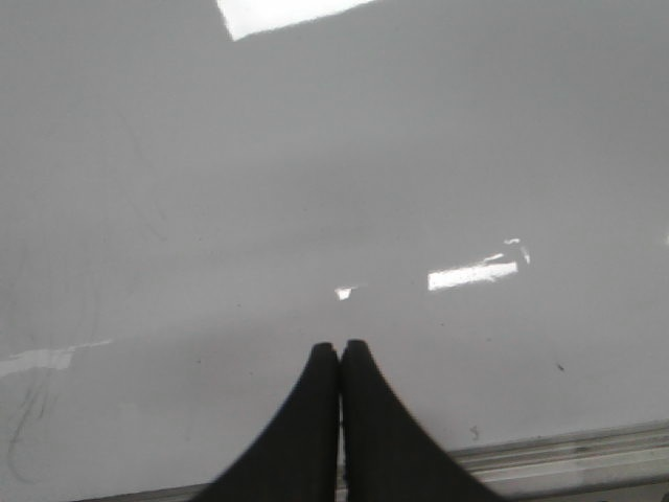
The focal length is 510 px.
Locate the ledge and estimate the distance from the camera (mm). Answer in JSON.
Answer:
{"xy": [564, 449], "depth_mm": 194}

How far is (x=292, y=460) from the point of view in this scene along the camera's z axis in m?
0.070

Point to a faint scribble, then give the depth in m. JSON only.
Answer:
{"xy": [25, 417], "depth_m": 0.216}

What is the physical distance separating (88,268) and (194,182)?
5.7cm

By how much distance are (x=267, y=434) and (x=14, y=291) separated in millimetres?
187

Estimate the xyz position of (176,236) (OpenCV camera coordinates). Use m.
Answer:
(-0.067, -0.001, 0.210)

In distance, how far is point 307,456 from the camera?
0.071 meters

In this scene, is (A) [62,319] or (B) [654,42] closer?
(B) [654,42]

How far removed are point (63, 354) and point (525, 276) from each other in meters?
0.190

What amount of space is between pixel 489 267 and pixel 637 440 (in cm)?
8.3

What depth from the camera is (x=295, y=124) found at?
0.205 metres

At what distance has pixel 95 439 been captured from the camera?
21.3cm

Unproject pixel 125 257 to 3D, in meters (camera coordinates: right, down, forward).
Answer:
(-0.088, 0.007, 0.212)

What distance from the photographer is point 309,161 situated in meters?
0.205

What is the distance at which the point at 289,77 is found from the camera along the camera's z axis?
206mm

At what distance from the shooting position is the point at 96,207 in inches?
8.38

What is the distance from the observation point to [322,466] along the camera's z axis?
0.225 ft

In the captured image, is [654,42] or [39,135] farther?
[39,135]
